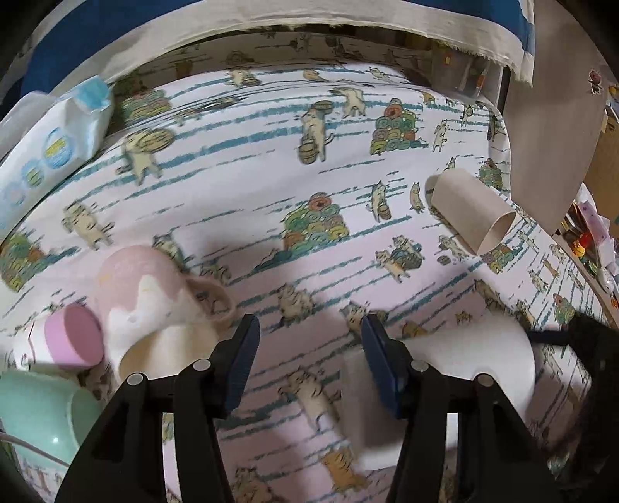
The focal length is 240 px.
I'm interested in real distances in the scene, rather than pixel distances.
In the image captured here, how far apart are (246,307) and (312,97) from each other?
18.6 centimetres

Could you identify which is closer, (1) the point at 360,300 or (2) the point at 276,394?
(2) the point at 276,394

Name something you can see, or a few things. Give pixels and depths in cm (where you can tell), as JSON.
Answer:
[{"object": "pink-capped jar", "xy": [69, 341]}, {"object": "cluttered shelf", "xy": [588, 240]}, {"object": "wipes packet", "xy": [50, 142]}, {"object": "mint green cup", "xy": [39, 414]}, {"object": "pink-and-cream mug", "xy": [151, 305], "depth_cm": 11.6}]

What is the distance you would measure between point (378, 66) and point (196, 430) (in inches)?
15.78

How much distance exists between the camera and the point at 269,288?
21.8cm

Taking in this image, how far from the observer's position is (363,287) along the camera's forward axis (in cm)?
21.8

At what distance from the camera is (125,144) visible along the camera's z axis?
11.0 cm

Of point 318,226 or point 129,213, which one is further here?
point 318,226

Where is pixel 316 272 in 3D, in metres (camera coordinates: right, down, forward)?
(0.008, 0.013, 0.230)

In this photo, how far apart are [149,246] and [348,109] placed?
0.661 ft

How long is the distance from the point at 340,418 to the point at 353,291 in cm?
11.3

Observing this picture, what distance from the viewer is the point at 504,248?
0.825ft

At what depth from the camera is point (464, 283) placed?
21.5 cm

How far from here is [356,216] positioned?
27.0cm

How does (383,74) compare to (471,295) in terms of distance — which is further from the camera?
(383,74)

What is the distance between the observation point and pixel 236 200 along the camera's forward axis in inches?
7.31

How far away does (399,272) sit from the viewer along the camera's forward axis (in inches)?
9.00

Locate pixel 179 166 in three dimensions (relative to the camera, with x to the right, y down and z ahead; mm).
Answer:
(-90, -64, 140)
